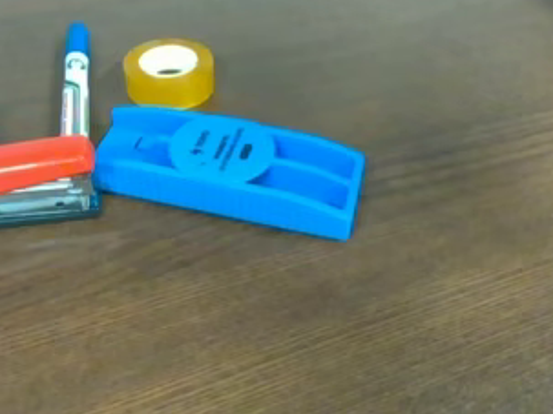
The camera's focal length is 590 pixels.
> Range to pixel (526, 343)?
26 cm
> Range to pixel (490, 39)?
46 cm
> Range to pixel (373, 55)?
43 cm
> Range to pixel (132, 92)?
37 cm
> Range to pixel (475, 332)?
27 cm
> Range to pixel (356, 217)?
31 cm
